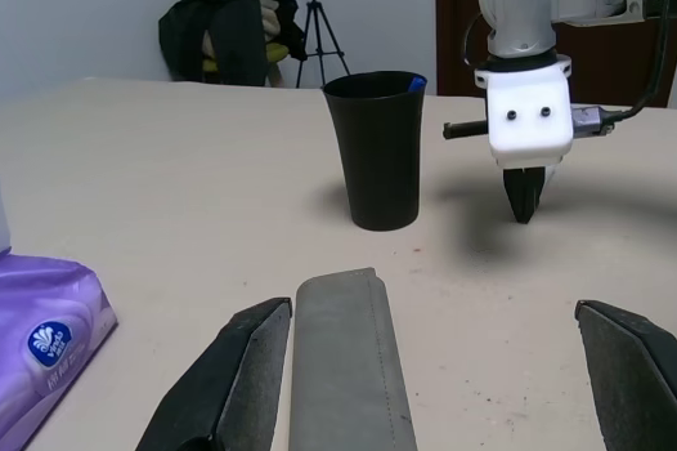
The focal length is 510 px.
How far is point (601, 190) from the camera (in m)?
0.458
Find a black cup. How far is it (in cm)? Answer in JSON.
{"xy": [375, 107], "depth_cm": 35.7}
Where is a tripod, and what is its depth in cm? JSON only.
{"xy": [314, 8], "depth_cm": 222.6}
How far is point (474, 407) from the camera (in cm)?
26.4
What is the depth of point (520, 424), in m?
0.253
